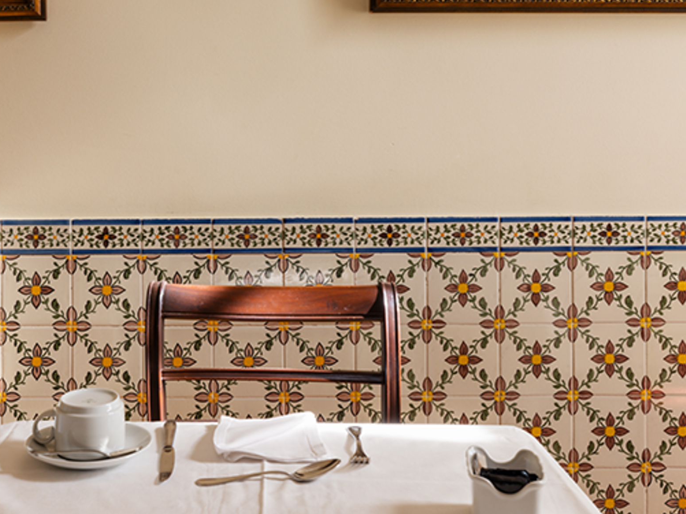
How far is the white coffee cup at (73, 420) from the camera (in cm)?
89.6
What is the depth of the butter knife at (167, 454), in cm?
90.0
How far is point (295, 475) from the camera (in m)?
0.857
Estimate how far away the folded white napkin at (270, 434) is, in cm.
93.1
